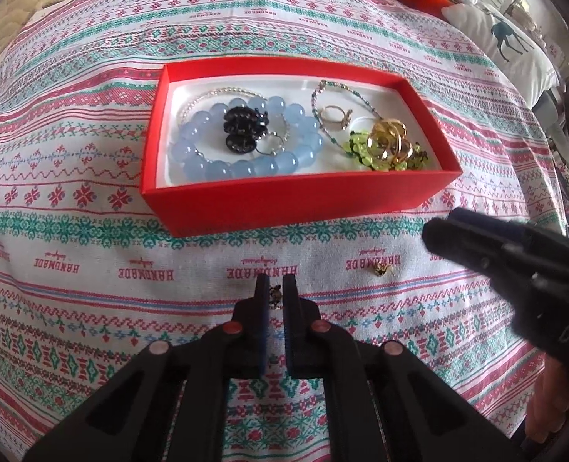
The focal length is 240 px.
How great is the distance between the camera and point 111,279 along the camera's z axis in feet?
0.354

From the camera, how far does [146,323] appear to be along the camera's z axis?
4.20 inches

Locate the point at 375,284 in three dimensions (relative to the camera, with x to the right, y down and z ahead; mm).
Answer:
(57, 34, 139)

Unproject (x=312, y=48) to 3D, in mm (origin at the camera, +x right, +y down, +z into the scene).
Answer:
(30, -180, 183)

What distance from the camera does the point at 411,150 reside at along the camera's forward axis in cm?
11.3

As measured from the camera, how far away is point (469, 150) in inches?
8.20

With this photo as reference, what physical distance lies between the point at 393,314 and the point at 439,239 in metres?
0.064

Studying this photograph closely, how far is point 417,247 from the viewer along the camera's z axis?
149 millimetres

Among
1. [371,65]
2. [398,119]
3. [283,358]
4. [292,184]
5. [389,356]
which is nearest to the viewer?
[389,356]

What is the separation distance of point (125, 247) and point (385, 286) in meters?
0.161

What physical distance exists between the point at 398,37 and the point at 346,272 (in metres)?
0.365

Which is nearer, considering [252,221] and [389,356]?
[389,356]

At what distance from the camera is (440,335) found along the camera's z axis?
131 millimetres

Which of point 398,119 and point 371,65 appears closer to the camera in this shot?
point 398,119

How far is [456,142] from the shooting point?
0.205 meters

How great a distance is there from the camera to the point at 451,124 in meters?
0.211

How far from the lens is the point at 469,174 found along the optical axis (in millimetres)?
193

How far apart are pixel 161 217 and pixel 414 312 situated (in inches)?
6.43

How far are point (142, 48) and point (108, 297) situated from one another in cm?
22.4

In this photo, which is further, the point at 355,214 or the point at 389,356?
the point at 355,214

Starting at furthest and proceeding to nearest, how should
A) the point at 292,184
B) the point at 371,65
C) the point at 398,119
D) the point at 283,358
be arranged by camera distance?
the point at 371,65, the point at 398,119, the point at 283,358, the point at 292,184

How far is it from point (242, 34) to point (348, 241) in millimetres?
213

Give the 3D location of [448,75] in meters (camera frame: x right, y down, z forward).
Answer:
(0.273, -0.249, 0.252)
